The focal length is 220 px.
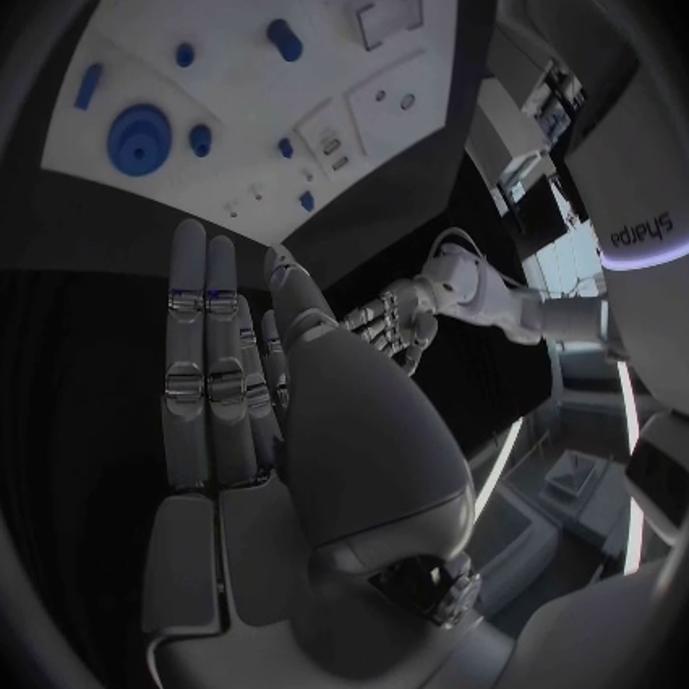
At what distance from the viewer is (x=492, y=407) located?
1217 millimetres

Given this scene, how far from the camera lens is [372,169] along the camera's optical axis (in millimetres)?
329

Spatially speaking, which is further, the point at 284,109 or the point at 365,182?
the point at 365,182

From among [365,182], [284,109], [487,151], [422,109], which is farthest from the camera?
[487,151]

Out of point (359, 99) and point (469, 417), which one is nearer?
point (359, 99)

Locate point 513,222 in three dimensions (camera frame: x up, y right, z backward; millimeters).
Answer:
(671, 1205, -1198)

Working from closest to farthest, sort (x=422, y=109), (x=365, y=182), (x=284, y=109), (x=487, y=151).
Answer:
1. (x=284, y=109)
2. (x=422, y=109)
3. (x=365, y=182)
4. (x=487, y=151)

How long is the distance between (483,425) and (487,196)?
123.1 cm

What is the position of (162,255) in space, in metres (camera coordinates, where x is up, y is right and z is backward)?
(0.110, -0.279, -0.254)

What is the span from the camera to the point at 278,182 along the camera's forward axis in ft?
0.873

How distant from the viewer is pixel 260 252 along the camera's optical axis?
0.402 metres

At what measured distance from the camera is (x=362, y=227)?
52.7 centimetres

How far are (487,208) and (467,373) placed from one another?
0.912 metres

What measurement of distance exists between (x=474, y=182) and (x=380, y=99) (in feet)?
4.766

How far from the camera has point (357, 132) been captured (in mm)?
240

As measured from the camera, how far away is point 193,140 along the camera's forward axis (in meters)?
0.138

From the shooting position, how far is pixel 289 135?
206 mm

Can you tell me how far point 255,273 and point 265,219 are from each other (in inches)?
6.05

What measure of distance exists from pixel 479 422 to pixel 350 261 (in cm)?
118.6

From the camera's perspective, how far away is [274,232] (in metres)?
0.370

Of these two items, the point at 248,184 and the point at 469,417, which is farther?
the point at 469,417

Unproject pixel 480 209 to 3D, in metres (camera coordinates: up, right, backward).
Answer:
(0.719, 0.937, -1.220)

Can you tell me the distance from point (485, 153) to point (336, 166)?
1.374 meters
